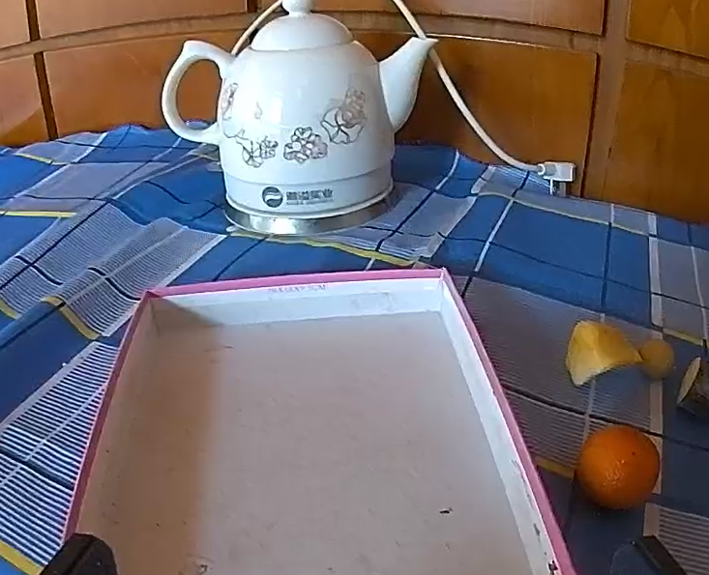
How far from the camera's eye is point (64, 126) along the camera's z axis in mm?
808

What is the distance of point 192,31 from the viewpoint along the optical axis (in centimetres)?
65.9

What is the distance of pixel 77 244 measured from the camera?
1.514 ft

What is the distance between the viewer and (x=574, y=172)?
566 millimetres

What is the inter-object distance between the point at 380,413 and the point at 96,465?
0.141 meters

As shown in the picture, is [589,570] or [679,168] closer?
[589,570]

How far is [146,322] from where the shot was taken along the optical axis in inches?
13.40

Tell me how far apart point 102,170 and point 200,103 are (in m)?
0.151

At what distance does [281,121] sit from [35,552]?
1.113ft

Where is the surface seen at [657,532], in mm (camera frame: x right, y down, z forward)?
(138, 108, 227)

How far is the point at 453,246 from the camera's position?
44.7 centimetres

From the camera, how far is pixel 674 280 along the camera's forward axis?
1.397 feet

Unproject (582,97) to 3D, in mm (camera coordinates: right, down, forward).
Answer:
(223, -194, 538)

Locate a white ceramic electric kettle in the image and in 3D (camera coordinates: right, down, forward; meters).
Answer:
(304, 115), at (-0.038, -0.131, 0.436)

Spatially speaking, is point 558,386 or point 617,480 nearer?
point 617,480

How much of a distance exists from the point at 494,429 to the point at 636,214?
14.39 inches

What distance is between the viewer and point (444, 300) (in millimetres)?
355

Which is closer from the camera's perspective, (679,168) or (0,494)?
(0,494)
